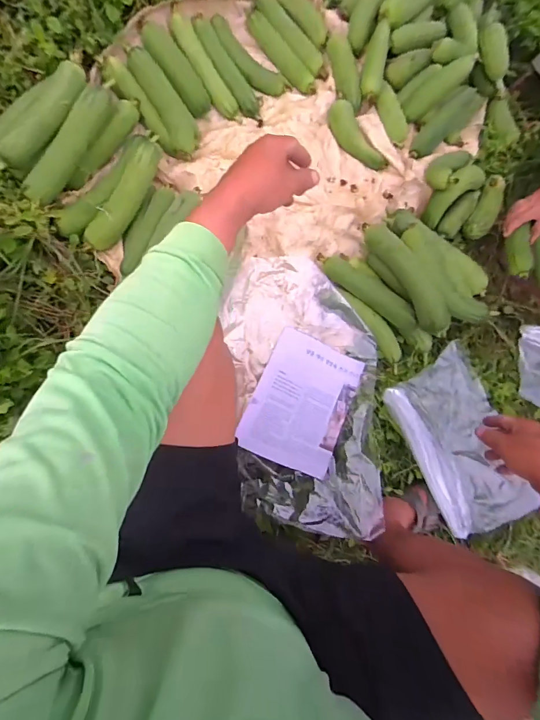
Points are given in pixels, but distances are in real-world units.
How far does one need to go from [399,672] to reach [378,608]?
0.210 ft

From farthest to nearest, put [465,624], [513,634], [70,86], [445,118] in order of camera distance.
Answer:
1. [445,118]
2. [70,86]
3. [465,624]
4. [513,634]

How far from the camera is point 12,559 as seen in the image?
185mm

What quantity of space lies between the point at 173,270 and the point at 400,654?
491mm

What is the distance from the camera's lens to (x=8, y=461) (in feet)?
0.732

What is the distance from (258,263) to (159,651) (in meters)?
0.726

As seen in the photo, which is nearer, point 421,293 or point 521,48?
point 421,293

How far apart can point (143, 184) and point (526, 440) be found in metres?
0.813

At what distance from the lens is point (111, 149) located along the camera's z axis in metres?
0.779

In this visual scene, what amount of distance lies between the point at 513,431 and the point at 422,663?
32.7 centimetres

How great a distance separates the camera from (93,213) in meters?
0.765

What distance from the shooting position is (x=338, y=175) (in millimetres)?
879

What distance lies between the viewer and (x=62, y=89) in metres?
0.690

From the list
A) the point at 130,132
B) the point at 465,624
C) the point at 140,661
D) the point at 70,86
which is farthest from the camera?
the point at 130,132

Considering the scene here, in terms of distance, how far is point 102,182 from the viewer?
780 mm

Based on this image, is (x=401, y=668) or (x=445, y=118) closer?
(x=401, y=668)

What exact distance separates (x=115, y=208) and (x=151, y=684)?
0.774 m

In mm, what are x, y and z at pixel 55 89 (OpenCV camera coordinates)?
(-390, -493, 687)

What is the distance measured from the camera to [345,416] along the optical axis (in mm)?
797

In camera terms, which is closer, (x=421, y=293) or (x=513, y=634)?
(x=513, y=634)

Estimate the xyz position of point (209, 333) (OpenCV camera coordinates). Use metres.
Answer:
(-0.059, -0.026, 0.366)

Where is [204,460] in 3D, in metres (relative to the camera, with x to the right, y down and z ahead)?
(-0.087, 0.133, 0.501)

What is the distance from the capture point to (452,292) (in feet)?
2.492
